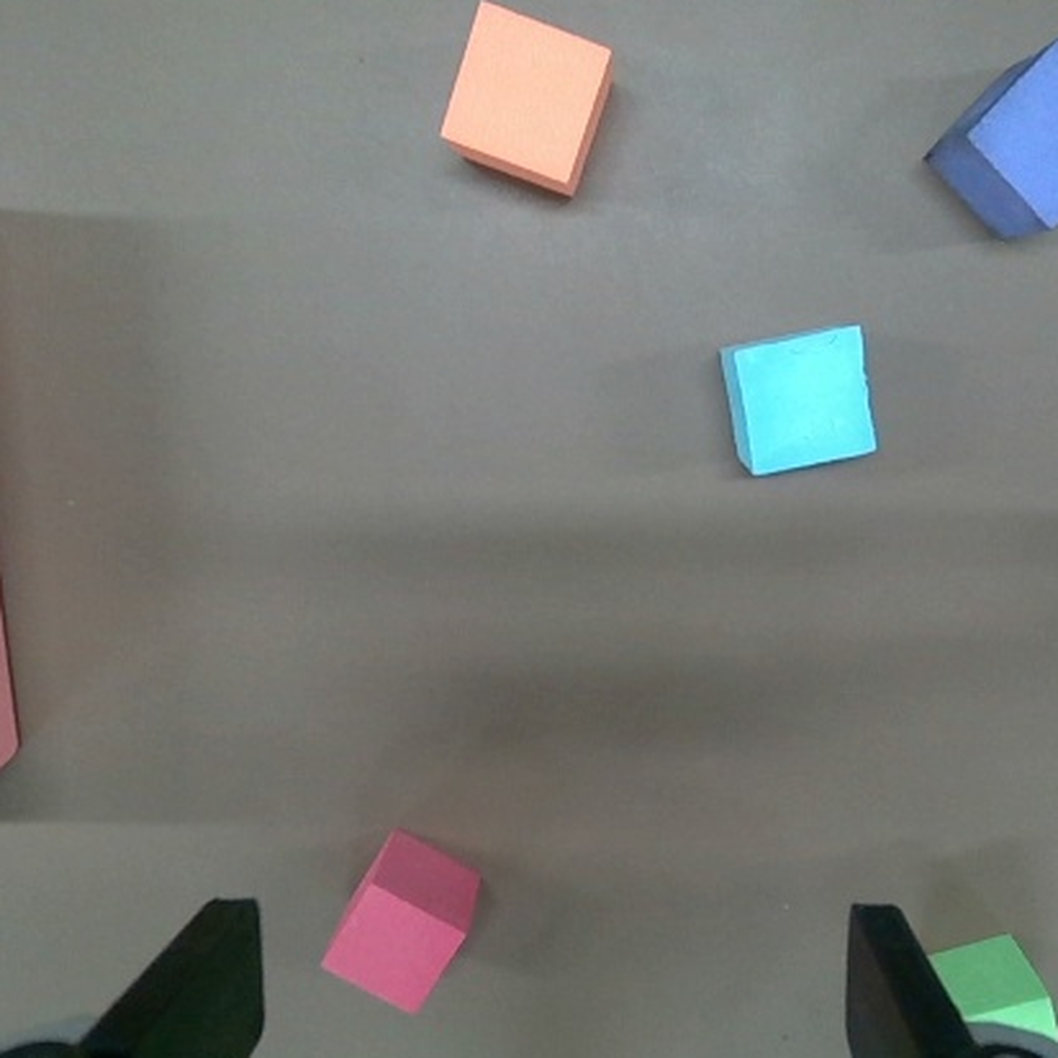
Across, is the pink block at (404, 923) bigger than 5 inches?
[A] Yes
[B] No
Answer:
[B]
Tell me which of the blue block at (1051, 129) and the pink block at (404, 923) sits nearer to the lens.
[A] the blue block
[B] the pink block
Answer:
[A]
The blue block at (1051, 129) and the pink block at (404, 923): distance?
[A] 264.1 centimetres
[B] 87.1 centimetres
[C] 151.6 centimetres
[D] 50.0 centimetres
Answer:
[D]
